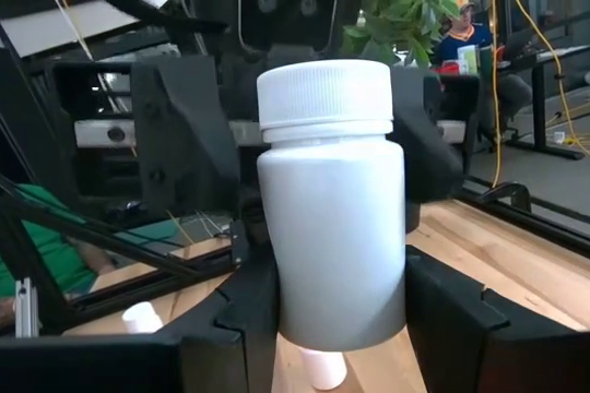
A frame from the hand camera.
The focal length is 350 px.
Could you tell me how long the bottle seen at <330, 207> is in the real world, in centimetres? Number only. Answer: 6.9
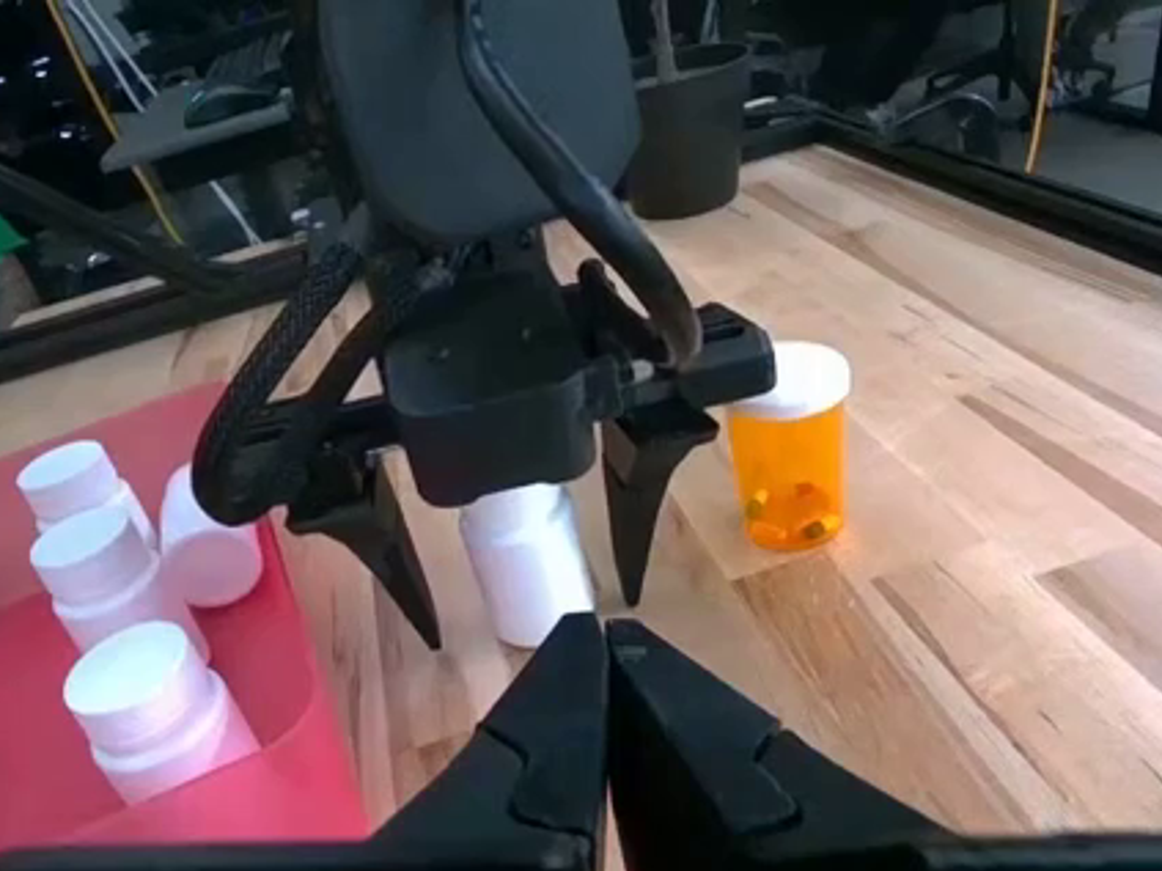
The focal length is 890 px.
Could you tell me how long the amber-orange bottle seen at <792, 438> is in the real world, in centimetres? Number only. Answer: 7.7
